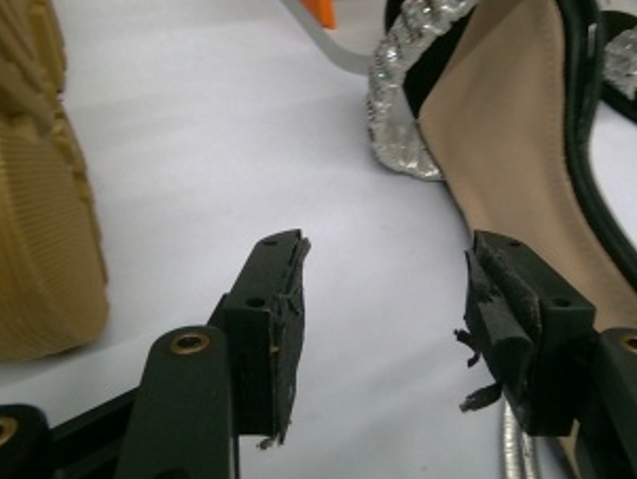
Is it the case that the tipped sandal @ (513, 151) lies farther from the camera than the surface at (206, 465)? True or false? true
Which has the larger depth value, the surface at (320, 448) or the surface at (623, 297)? the surface at (320, 448)
Could you estimate how far the surface at (56, 291) is from the camera? roughly 4.2 inches
